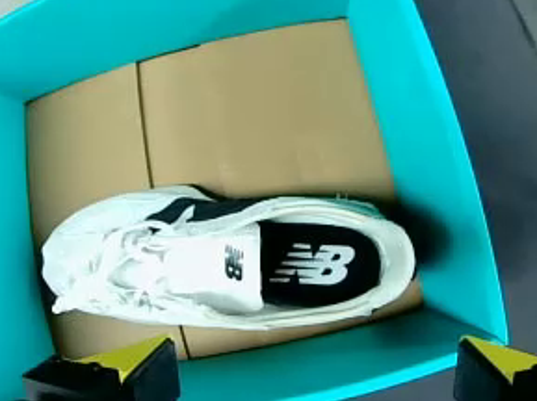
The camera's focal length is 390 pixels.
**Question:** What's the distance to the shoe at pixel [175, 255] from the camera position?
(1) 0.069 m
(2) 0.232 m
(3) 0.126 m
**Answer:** 2

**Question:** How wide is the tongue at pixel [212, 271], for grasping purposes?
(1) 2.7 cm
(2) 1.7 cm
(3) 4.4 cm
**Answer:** 3

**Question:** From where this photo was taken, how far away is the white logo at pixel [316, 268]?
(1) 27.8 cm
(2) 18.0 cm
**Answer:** 1

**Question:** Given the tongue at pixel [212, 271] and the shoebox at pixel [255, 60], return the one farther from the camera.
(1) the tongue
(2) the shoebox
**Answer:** 2

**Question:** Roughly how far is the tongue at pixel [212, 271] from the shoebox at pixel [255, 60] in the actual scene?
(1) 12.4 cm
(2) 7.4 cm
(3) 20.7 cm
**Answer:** 3

